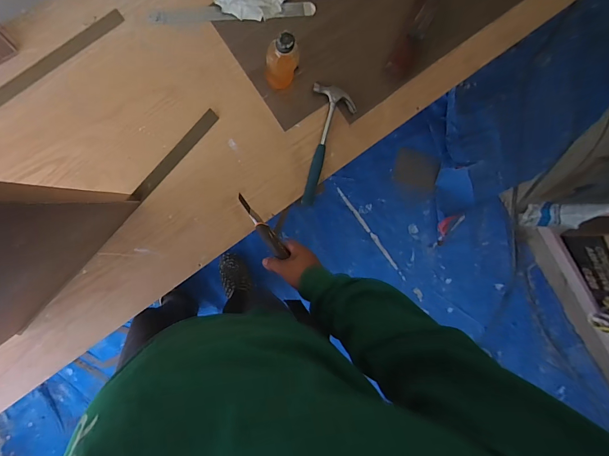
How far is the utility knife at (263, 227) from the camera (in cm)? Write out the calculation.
Edge pixels: (238, 193), (286, 259)
Physical span parallel to the image plane ~ 15.4 cm
Span in the image = sqrt((286 - 238)**2 + (259 - 193)**2) = 82 px
Focal length ~ 350 px
Depth = focal length * physical span / span in the image = 350 * 15.4 / 82 = 65.7 cm
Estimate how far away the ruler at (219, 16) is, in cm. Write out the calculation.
Edge pixels: (148, 16), (315, 10)
Physical span parallel to the image plane ~ 34.0 cm
Span in the image = sqrt((315 - 148)**2 + (16 - 10)**2) = 167 px
Depth = focal length * physical span / span in the image = 350 * 34.0 / 167 = 71.3 cm
